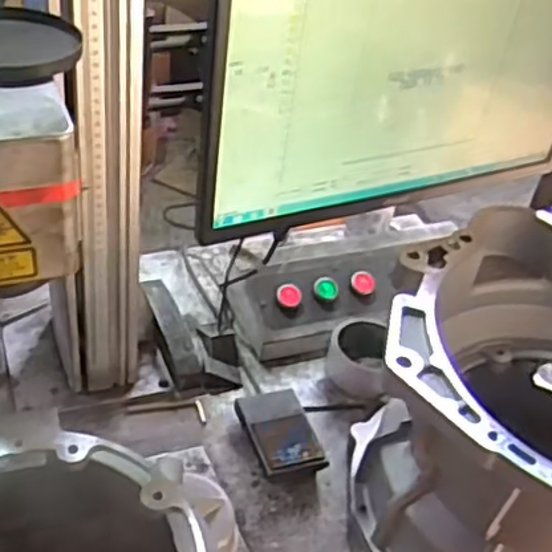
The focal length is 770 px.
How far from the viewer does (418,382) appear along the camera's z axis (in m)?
0.56

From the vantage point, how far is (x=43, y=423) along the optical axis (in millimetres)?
639

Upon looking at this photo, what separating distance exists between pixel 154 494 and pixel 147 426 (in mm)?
221

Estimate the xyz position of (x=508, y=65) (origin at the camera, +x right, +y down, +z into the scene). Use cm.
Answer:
(22.3, -20.2, 77.6)

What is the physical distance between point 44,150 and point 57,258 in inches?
2.74

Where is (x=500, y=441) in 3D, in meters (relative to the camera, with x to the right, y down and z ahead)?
(0.152, 0.112, 0.529)

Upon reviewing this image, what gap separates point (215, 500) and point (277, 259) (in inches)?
14.07

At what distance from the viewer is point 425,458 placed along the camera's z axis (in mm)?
632

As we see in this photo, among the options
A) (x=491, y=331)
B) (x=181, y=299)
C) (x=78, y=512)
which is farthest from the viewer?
(x=181, y=299)

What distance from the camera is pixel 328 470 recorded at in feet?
2.62

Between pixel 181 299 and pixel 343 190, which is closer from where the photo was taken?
pixel 343 190

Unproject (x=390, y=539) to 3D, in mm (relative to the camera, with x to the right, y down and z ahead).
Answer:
(103, 238, 693)

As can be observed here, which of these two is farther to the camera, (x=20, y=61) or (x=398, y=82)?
(x=398, y=82)

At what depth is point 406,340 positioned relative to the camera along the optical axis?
23.84 inches

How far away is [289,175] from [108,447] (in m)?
0.30

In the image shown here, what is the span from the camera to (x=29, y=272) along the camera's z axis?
43.4 centimetres

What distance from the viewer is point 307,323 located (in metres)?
0.93

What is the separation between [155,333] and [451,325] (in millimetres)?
335

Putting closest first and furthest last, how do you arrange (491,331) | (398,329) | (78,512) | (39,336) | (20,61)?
(20,61) < (398,329) < (78,512) < (491,331) < (39,336)

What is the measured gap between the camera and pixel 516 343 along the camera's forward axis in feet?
2.60

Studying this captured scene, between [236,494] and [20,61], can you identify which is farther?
[236,494]

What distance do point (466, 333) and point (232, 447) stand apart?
0.26 metres

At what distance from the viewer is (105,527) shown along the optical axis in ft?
2.28
